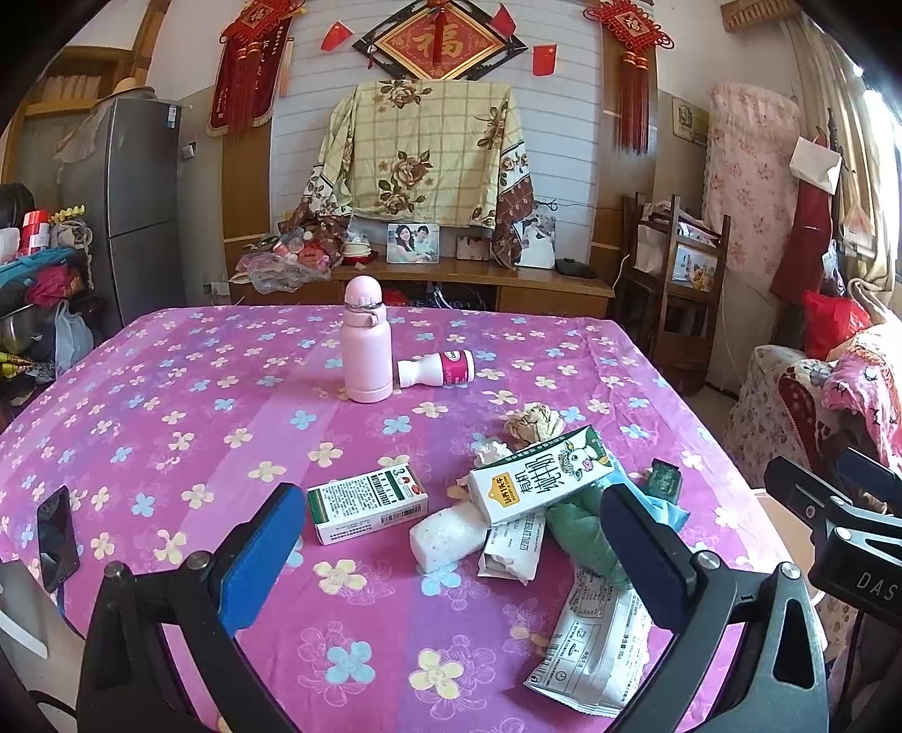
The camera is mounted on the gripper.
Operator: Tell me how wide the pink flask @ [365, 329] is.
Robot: 6.6 cm
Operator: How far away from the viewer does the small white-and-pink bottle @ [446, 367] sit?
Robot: 49.1 cm
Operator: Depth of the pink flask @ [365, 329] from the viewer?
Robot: 41.8 cm
